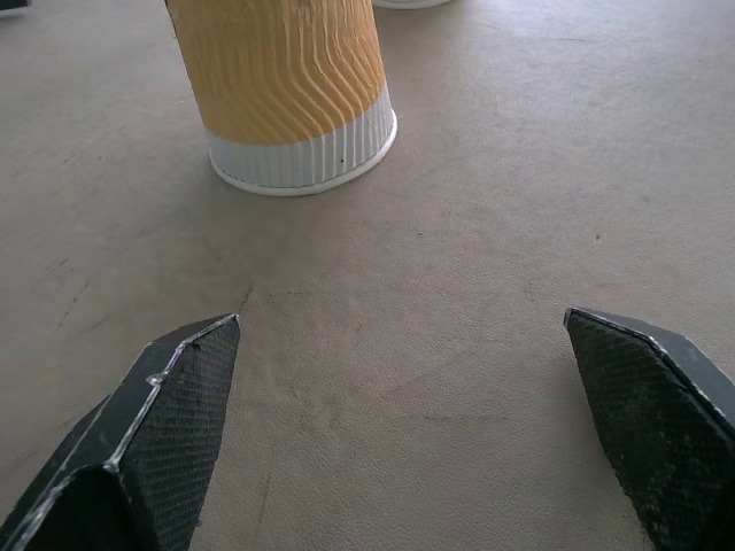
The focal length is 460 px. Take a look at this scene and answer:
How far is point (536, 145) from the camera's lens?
0.514ft

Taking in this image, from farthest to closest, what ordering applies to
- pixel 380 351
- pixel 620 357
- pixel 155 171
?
pixel 155 171 > pixel 380 351 > pixel 620 357

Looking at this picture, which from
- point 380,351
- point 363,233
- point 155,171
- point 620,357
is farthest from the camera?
point 155,171

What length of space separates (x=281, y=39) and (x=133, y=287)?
0.267ft

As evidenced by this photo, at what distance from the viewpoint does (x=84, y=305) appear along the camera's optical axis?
0.426 feet

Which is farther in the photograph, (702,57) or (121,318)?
(702,57)

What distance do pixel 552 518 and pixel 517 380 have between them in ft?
0.094

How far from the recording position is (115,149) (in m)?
0.182

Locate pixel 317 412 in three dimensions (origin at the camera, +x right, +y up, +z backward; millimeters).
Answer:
(-10, -31, -103)

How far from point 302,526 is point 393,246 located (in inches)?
3.00

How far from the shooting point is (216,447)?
82mm

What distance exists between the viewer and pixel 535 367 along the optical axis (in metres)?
0.105

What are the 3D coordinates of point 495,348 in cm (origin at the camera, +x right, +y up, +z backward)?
(3.2, -1.8, -10.9)

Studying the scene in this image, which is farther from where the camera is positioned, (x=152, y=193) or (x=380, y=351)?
(x=152, y=193)

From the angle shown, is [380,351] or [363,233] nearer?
[380,351]

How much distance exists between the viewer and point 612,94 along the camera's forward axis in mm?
172

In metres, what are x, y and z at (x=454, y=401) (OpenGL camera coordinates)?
(0.021, -0.028, -0.102)

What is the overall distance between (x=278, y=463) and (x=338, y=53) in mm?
108

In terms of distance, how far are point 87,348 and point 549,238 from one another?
13.0 centimetres

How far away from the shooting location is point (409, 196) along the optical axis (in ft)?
0.482

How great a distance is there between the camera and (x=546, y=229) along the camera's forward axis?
0.132m

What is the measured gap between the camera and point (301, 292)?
0.126m

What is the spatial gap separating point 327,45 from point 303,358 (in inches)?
3.35
